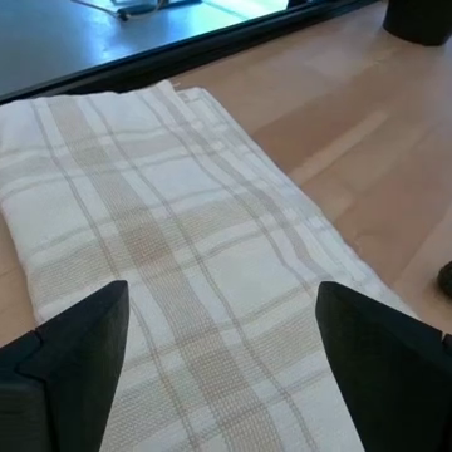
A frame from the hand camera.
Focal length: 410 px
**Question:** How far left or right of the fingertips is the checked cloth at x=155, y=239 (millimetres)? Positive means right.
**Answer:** -27

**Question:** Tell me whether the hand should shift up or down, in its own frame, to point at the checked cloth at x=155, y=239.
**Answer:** down

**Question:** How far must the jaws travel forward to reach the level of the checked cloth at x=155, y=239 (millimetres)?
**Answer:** 115

